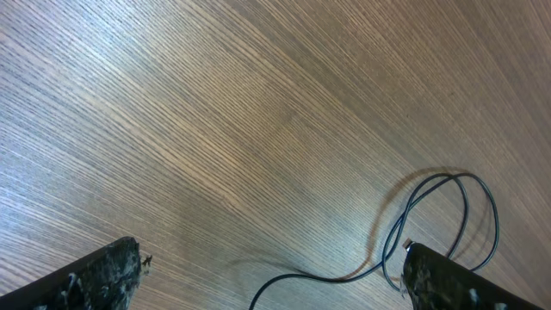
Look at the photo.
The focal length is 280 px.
Operator: Tell me how far into the scene the point at (357, 92) sits, measured from the camera. Answer in a sentence.
Robot: From where the picture was taken, the point at (357, 92) is about 250 mm away.
Operator: is the point at (441, 28) behind the point at (71, 218) depth-wise
Return a boolean.
Robot: True
Operator: Give me the direct distance from the point at (357, 92) to the point at (71, 218). Answer in a sentence.
Robot: Between the point at (357, 92) and the point at (71, 218), the distance is 252 mm.
Operator: how far the point at (95, 222) from the point at (83, 26)
Reply in plain English.
Robot: Straight-line distance, the point at (95, 222) to the point at (83, 26): 140 mm.
Operator: Check: the point at (95, 222) nearer than 400 mm to camera? Return a boolean.
Robot: True
Operator: camera to the point at (83, 26) distance pls
Answer in a sentence.
Robot: The picture puts the point at (83, 26) at a depth of 183 mm.
Operator: Which object lies further away from the lens, the point at (95, 18) or the point at (491, 136)? Answer in a sentence.
Robot: Between the point at (95, 18) and the point at (491, 136), the one lying at greater depth is the point at (491, 136).
Operator: Between the point at (441, 28) and the point at (491, 136), how far is it? Answer in a sentence.
Robot: The direct distance between the point at (491, 136) and the point at (441, 28) works out to 139 mm.
